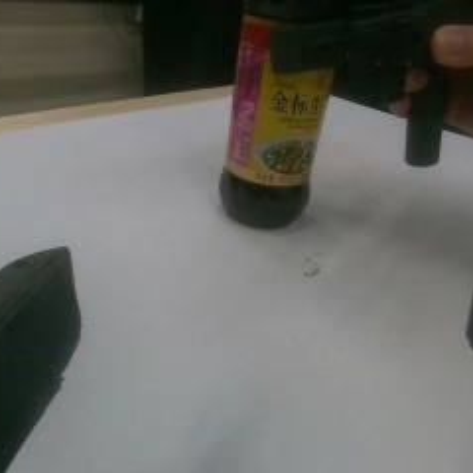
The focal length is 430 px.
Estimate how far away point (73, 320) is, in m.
0.09
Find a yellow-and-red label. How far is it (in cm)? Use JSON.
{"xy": [278, 113], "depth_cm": 25.6}
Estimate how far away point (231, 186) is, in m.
0.29
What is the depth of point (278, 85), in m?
0.25
